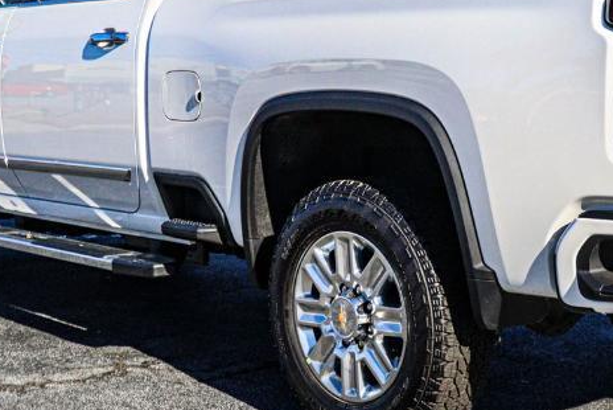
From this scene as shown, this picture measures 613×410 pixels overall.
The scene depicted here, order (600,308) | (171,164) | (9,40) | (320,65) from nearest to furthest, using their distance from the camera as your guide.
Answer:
(600,308), (320,65), (171,164), (9,40)

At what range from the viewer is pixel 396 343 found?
4238 mm

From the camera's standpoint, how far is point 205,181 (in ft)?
16.3

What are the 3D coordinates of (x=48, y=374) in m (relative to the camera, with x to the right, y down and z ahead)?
(-1.08, 0.71, 5.41)

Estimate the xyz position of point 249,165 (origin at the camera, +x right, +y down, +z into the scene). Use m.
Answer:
(-0.21, -0.14, 4.69)

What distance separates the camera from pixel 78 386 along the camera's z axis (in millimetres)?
5210

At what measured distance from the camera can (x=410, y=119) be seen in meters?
3.97

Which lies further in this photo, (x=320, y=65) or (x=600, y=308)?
(x=320, y=65)

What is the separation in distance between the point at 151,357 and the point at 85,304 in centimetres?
136

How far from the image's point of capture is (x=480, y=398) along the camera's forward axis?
4.91m

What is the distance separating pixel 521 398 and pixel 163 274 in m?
1.50

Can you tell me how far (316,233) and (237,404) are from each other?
0.86m

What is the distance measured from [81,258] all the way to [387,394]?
5.75 ft

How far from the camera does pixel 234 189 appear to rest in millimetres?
4817

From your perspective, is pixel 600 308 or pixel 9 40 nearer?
pixel 600 308

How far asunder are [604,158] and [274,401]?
1.95m

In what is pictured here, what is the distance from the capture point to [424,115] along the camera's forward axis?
3.93 m

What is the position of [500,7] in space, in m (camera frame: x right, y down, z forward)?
(0.56, -0.57, 3.69)

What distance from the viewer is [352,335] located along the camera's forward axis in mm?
4348

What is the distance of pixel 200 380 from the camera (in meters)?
5.26

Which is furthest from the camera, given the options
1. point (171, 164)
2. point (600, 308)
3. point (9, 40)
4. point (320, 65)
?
point (9, 40)

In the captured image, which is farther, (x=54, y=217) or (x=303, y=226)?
(x=54, y=217)

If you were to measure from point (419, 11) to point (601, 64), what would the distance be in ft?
2.41
